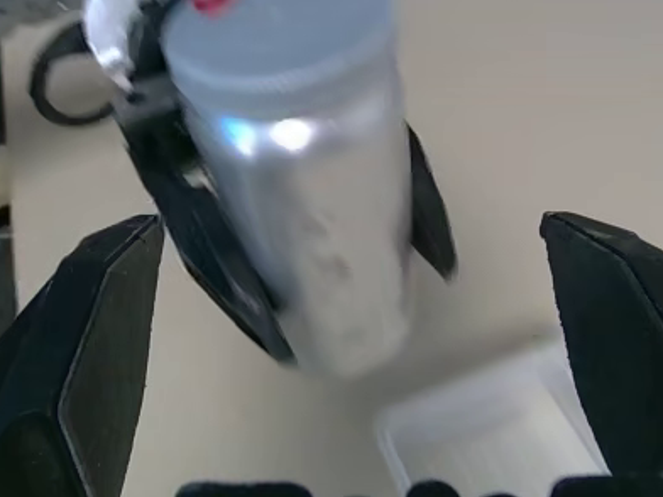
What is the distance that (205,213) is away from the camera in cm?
18.3

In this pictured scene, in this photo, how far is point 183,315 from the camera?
36.3 centimetres

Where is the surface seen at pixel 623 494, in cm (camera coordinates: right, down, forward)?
(2.7, 2.2, 6.3)

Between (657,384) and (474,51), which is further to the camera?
(474,51)

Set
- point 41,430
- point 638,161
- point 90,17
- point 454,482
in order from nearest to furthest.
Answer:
point 41,430, point 90,17, point 454,482, point 638,161

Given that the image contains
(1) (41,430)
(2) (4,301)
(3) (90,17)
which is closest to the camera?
(1) (41,430)

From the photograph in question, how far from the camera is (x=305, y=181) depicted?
0.154 m

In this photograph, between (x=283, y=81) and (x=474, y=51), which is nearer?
(x=283, y=81)

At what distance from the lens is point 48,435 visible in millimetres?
77

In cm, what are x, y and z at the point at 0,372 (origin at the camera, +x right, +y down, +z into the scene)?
(-4.0, 1.5, 8.0)

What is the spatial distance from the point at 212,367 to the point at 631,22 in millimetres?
400

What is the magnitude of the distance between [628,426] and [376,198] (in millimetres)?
87

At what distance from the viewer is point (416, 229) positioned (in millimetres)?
200

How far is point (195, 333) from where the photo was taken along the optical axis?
0.354 metres

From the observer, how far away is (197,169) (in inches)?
7.76

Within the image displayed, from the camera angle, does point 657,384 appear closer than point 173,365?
Yes

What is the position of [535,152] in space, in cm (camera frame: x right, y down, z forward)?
(12.8, -6.1, 42.1)

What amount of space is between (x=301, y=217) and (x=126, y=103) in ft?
0.242

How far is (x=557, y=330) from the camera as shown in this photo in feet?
1.128

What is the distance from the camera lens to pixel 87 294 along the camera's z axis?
9.3cm

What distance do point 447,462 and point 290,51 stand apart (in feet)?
0.726

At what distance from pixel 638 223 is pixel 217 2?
1.005ft

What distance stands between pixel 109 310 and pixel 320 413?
239 mm
